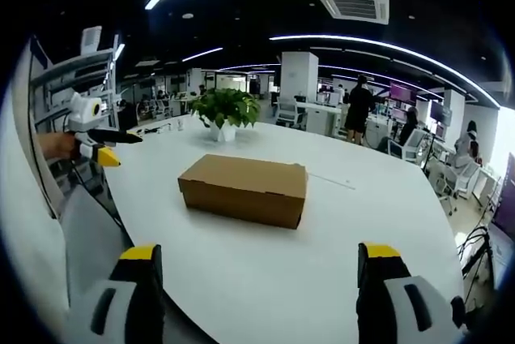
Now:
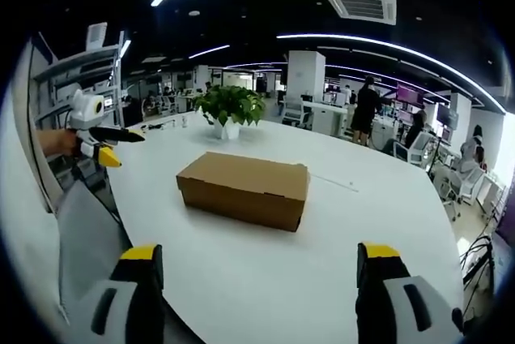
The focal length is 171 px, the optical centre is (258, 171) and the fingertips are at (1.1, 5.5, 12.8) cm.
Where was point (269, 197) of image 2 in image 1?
[270, 196]
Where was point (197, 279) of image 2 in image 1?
[201, 278]
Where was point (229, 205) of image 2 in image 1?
[230, 205]
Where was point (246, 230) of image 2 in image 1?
[247, 229]
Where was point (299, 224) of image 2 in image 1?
[299, 221]
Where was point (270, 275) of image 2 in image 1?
[274, 272]
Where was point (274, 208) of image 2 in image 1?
[275, 207]
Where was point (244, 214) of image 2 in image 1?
[245, 213]
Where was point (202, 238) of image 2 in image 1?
[204, 238]
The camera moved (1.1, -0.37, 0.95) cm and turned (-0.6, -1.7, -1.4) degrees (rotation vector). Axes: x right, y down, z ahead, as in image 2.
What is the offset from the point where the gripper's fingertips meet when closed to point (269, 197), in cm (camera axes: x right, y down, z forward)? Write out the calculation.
In image 1: (270, 196)
Lens distortion: small
Without the rotation = (270, 196) rotated by (0.6, 1.7, 1.4) degrees = (274, 195)
Disparity in x = 274 − 269 = 5 px, too small to triangulate
Depth ≈ 32.8 cm
Right of the camera = (x − centre x) × depth / focal length = (269 − 258) × 32.8 / 171 = 2.1 cm
Down from the camera = (y − centre y) × depth / focal length = (197 − 171) × 32.8 / 171 = 5.0 cm
From the fingertips = (right, down, depth) − fingertips = (2.1, 5.0, 32.8) − (1.1, 5.5, 12.8) = (1.0, -0.5, 20.0) cm
Is that point where the fingertips would close? no
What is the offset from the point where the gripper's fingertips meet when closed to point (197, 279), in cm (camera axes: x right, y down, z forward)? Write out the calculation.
In image 1: (201, 278)
Lens distortion: too large to triangulate
Depth ≈ 24.1 cm
Right of the camera ≈ -10.8 cm
Down from the camera ≈ 18.8 cm
From the fingertips = (right, down, depth) − fingertips = (-10.8, 18.8, 24.1) − (1.1, 5.5, 12.8) = (-11.9, 13.3, 11.3) cm
Is that point where the fingertips would close? no
